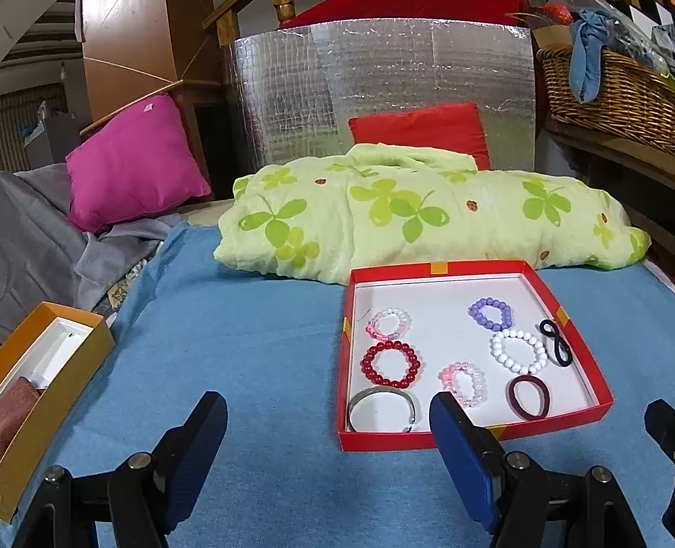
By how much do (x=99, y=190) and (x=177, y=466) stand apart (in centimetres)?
80.6

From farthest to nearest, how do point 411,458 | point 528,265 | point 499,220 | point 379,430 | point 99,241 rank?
point 99,241 → point 499,220 → point 528,265 → point 379,430 → point 411,458

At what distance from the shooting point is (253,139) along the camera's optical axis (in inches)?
39.48

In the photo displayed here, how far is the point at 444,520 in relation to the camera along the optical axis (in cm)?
17.5

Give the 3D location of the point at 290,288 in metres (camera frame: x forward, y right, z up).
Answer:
(0.493, -0.072, -0.021)

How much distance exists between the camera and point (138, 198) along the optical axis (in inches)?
25.94

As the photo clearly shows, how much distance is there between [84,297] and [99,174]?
1.100 feet

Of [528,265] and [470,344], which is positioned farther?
[528,265]

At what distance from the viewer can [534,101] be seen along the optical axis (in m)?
0.79

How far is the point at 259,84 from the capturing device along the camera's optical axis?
35.42 inches

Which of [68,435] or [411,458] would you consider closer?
[411,458]

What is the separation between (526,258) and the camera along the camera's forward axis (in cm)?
43.4

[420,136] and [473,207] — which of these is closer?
[473,207]

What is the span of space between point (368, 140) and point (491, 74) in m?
0.48

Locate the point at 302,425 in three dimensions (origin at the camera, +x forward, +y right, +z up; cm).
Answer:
(27.1, -3.2, -14.0)

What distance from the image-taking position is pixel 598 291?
38.3 cm

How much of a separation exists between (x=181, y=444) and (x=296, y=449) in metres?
0.21

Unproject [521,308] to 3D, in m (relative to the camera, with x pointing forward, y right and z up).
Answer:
(0.368, 0.241, -0.039)

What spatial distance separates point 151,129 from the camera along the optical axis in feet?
2.21

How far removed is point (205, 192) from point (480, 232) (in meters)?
0.63

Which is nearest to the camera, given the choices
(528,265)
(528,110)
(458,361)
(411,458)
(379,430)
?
(411,458)

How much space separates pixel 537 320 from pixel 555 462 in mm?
194

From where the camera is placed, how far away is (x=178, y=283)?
1.796 feet
